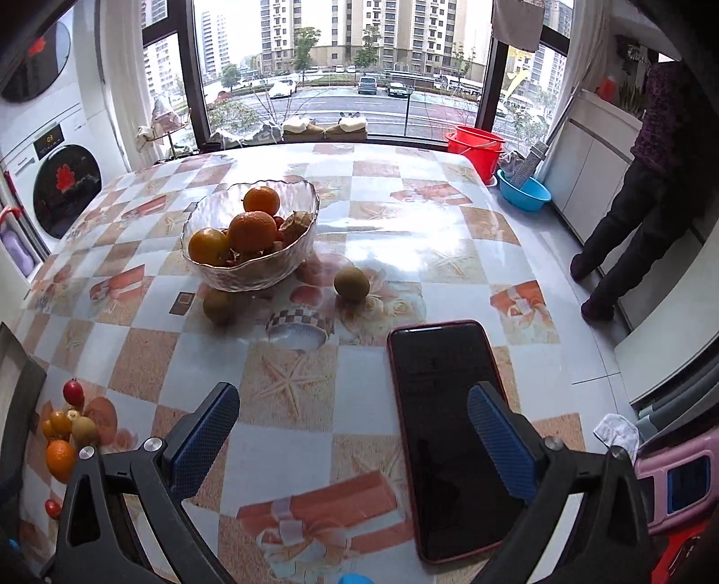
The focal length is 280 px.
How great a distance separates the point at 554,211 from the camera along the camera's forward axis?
1334 mm

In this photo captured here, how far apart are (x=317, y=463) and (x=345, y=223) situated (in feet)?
0.748

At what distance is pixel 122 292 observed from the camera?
22.4 centimetres

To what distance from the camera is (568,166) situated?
1.059 metres

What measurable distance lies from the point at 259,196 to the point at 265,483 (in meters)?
0.233

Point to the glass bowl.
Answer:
[250, 238]

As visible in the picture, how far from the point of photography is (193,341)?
0.640ft

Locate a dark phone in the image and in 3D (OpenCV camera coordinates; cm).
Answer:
[445,404], at (5.9, 6.2, 16.1)

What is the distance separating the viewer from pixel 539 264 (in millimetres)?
1076

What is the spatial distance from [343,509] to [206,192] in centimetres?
40.6

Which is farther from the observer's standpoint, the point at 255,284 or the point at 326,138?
the point at 326,138

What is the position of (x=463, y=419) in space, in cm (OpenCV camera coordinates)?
(7.0, 7.0, 15.4)

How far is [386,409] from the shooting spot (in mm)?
170

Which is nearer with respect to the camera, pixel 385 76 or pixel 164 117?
pixel 164 117

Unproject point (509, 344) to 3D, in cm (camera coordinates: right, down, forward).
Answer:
(12.6, 2.9, 19.5)

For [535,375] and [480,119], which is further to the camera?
[480,119]

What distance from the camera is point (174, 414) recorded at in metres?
0.158

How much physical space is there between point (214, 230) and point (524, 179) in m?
1.732

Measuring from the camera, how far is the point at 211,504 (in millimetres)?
124
